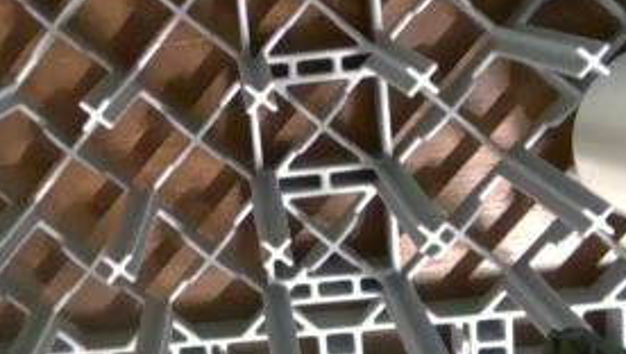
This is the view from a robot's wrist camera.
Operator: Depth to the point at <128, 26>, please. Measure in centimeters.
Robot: I'd estimate 31.1 centimeters.
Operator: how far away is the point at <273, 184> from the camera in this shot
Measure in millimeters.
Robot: Depth: 323 millimeters.
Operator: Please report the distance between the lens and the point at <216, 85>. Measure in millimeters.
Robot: Somewhere near 323 millimeters.
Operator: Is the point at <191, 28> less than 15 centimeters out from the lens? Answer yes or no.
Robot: no
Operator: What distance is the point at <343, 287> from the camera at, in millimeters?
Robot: 345 millimeters.
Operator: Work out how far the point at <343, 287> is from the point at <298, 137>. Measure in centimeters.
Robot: It's about 7.1 centimeters.
